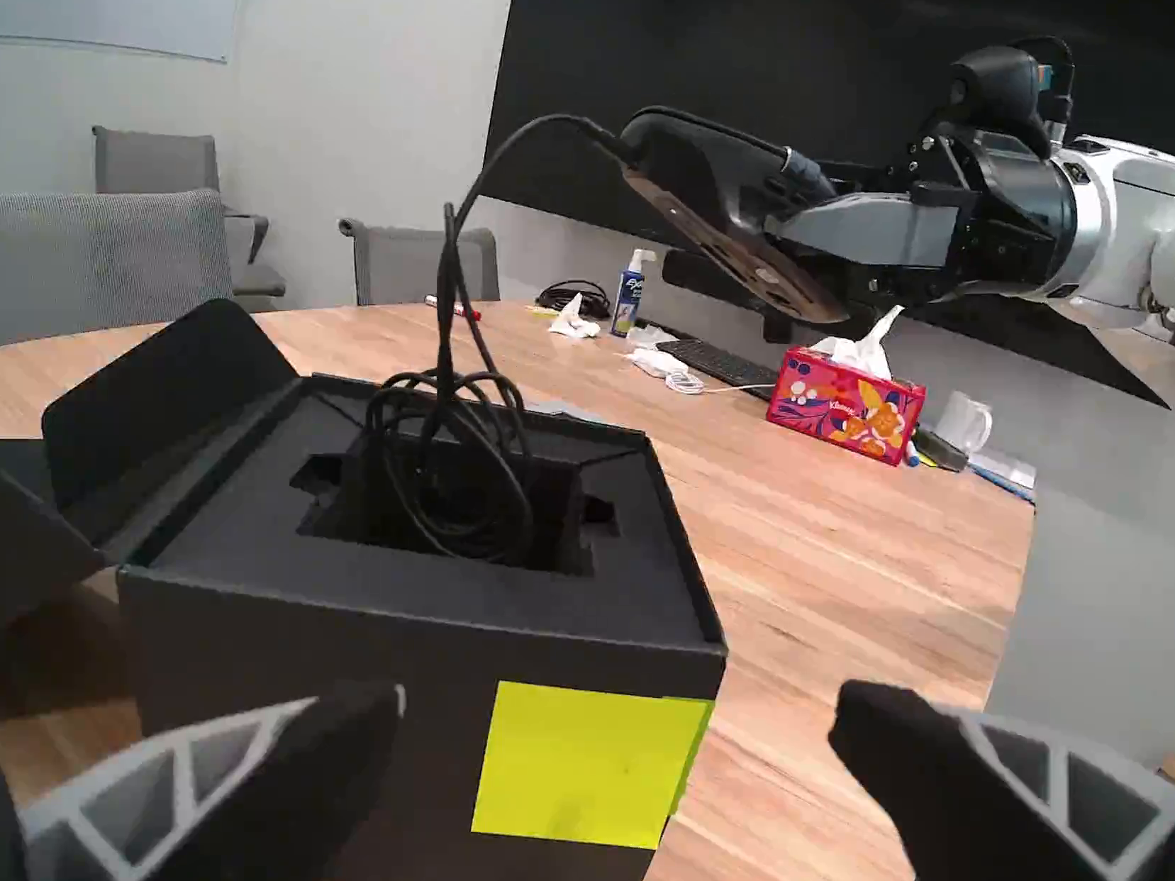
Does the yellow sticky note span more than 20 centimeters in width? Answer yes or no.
no
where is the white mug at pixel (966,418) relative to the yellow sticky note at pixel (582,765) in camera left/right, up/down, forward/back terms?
64.7 centimeters right, 26.6 centimeters up, 97.9 centimeters forward
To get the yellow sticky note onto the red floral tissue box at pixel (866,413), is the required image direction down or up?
up
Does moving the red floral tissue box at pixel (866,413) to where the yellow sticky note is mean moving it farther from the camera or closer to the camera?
closer
